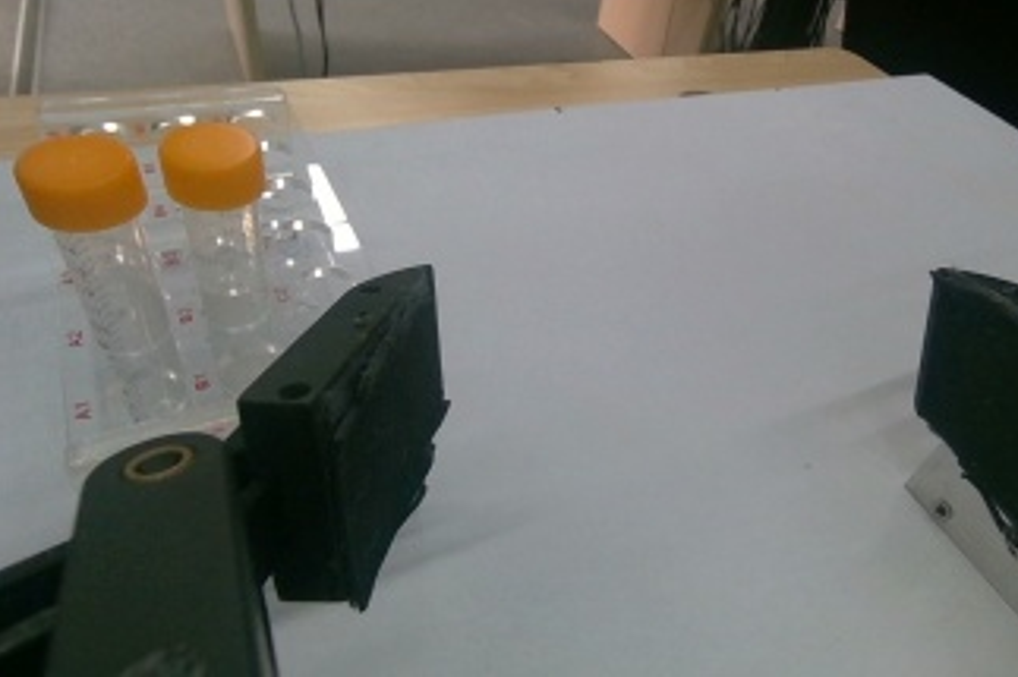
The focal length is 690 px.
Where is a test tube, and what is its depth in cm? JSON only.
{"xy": [74, 171], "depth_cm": 13.7}
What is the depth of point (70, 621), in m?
0.047
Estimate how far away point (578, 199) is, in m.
0.380
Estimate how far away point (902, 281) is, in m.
0.385
